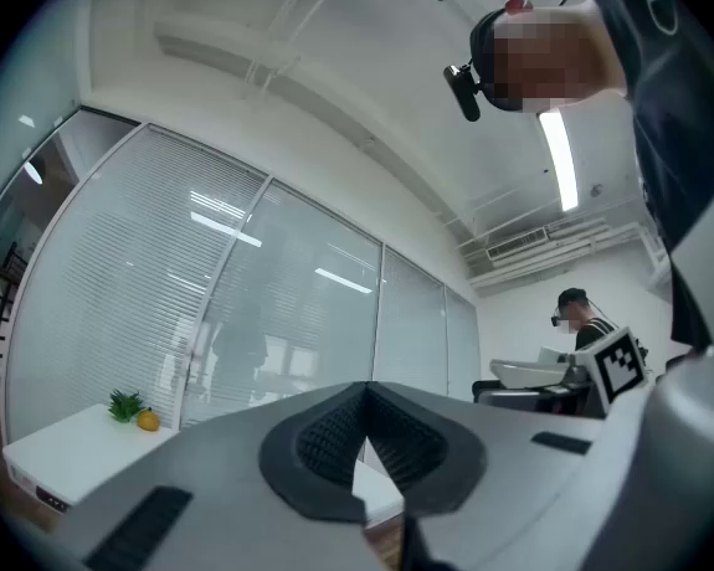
**Between the spot at pixel <376, 135> and the spot at pixel <316, 382>, how far is it? Use m.**
About 2.39 meters.

**Say how far the spot at pixel <319, 307> is from the spot at pixel <466, 313>. Use m.**
About 2.36 meters.

**Is the spot at pixel <376, 135> or is the spot at pixel <316, 382> the farther one from the camera?**
The spot at pixel <376, 135>.

